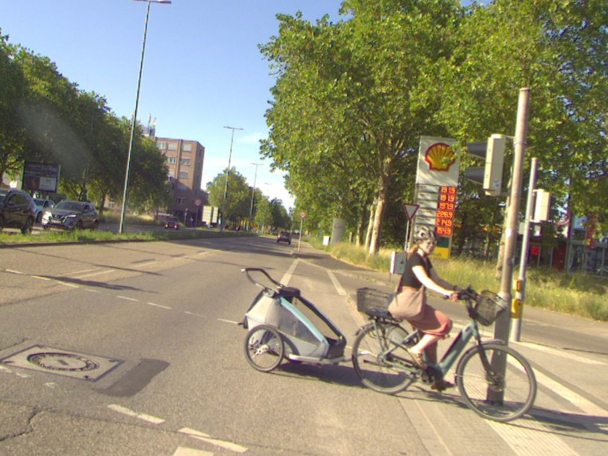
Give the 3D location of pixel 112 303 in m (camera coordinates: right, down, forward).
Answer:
(-3.09, 1.16, 10.27)

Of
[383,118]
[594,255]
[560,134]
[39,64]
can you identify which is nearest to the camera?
[560,134]

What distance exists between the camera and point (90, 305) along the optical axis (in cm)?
957

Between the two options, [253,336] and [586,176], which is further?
[586,176]

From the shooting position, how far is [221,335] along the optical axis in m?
8.88

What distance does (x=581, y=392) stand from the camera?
906cm

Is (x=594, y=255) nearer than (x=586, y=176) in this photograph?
No

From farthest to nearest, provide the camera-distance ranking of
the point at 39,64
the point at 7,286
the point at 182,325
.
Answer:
the point at 39,64 → the point at 7,286 → the point at 182,325

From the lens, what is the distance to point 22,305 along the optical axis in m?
8.81

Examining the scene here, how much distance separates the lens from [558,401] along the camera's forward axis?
8.16 m

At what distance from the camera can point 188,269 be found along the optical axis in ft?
64.2

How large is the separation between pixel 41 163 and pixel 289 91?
39.3 m

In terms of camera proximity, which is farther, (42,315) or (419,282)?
(42,315)

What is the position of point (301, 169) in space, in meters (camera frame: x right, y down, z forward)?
(-0.34, -4.24, 50.05)

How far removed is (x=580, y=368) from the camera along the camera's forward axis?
36.9ft

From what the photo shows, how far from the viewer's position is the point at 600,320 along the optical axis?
23.3 metres

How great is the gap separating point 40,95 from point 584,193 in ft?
185

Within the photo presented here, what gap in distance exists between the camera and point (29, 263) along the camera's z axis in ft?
45.8

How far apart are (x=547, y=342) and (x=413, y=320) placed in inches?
340

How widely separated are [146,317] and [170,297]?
253 cm

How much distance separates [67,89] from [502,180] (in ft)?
244

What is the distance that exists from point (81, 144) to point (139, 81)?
4220cm

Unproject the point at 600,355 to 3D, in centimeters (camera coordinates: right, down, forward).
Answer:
(560, 235, 1377)
